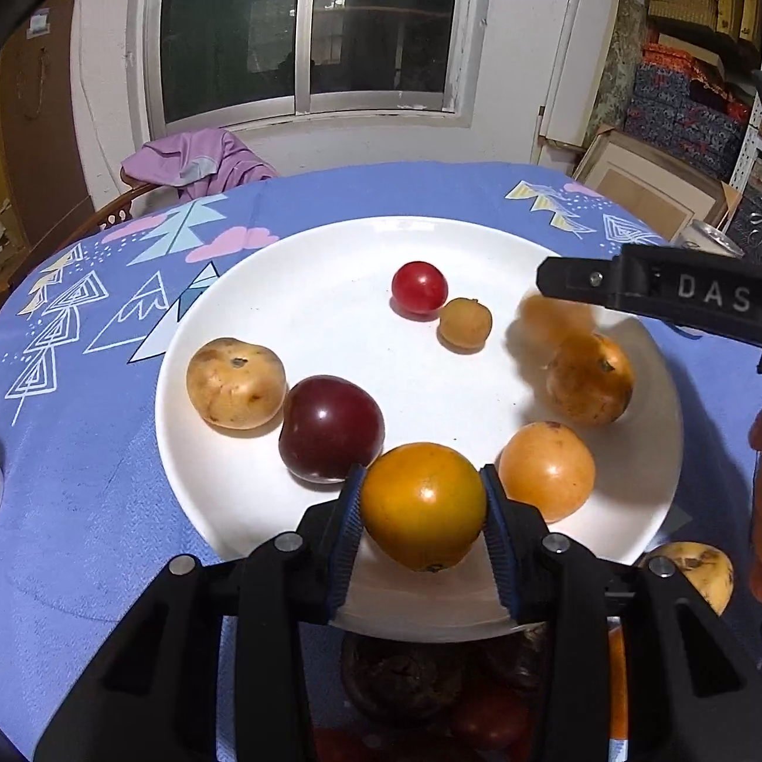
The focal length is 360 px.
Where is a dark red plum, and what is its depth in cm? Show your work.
Pixel: (331, 427)
Endpoints: (323, 484), (342, 378)
Size in the image = sqrt((342 - 323)^2 + (484 - 378)^2) = 108 px
Actual size: about 3.9 cm
Distance = focal length * actual size / size in the image = 360 * 3.9 / 108 = 13.0 cm
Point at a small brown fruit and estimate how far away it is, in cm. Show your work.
Pixel: (464, 324)
Endpoints: (438, 321), (491, 329)
Size in the image = sqrt((491 - 438)^2 + (329 - 321)^2) = 54 px
Actual size: about 2.8 cm
Distance = focal length * actual size / size in the image = 360 * 2.8 / 54 = 18.7 cm
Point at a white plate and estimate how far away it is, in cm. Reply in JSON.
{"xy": [322, 327], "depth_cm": 20.0}
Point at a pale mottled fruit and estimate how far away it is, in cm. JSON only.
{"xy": [234, 381], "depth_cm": 12.9}
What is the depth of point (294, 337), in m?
0.193
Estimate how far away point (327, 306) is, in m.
0.211
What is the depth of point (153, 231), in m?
0.285
